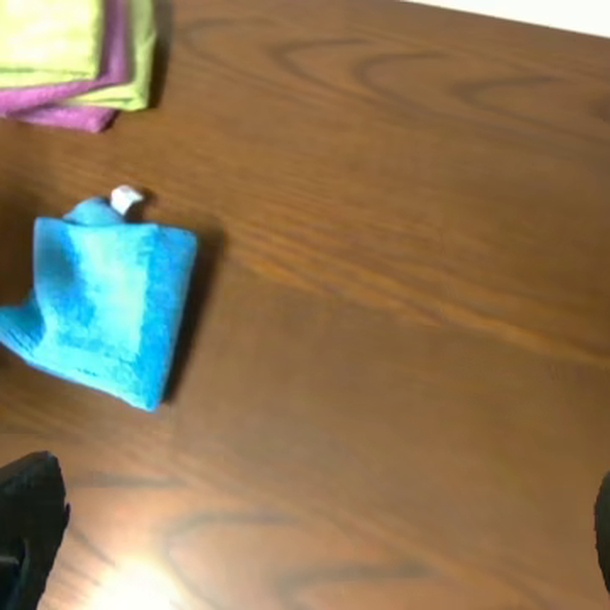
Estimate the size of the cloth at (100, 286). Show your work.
Real size ≈ 13.2 cm
Edges: (66, 378), (125, 223)
Apparent size = √((125 − 66)² + (378 − 223)²) = 166 px
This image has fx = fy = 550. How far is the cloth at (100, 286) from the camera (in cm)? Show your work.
Depth = focal length × real size ÷ apparent size = 550 × 13.2 ÷ 166 = 43.7 cm
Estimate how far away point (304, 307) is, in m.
0.47
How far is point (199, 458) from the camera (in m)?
0.43
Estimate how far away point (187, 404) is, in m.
0.45
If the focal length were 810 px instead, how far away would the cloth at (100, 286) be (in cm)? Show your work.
Depth = focal length × real size ÷ apparent size = 810 × 13.2 ÷ 166 = 64.4 cm
